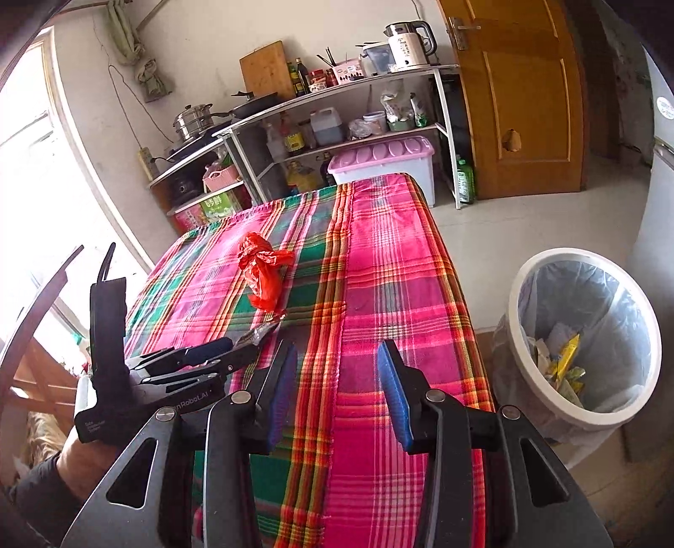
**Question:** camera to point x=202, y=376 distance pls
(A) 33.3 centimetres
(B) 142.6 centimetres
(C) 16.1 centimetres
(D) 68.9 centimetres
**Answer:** C

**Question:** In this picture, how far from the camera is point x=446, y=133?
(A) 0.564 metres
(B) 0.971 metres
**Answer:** B

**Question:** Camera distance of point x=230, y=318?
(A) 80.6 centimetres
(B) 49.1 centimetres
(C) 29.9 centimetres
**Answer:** C

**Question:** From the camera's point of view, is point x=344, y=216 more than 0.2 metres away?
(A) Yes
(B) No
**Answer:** A

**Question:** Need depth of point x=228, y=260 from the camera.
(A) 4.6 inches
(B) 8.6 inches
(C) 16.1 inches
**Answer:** C

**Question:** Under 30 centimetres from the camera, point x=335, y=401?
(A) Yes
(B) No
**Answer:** A

